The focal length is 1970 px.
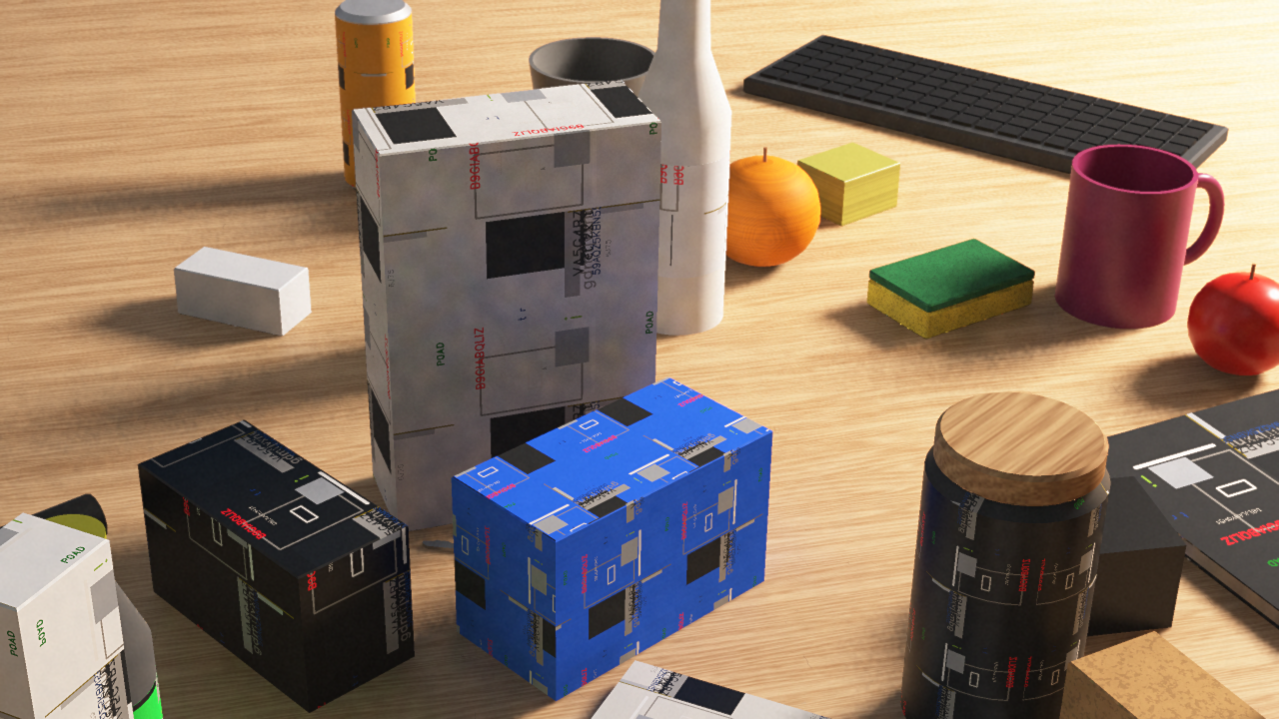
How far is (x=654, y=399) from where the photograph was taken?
983 mm

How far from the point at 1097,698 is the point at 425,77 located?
3.113ft

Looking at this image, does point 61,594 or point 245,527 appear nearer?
point 61,594

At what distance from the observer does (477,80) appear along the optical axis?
5.301ft

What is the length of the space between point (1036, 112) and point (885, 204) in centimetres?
20.2

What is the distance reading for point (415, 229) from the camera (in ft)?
3.137

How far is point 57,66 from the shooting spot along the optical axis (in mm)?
1628

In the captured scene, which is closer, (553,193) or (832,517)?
(553,193)

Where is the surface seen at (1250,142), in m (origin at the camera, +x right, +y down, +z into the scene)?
(0.473, -0.168, 1.527)

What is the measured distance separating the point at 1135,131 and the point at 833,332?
39.3cm

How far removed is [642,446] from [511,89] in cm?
71.3

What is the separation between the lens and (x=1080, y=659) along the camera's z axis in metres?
0.844

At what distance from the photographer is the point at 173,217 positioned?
4.511ft

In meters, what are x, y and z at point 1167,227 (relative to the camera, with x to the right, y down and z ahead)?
(0.327, -0.082, 1.221)

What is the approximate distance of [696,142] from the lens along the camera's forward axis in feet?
3.849

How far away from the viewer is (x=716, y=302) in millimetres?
1239

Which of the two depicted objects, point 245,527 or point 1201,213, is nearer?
point 245,527

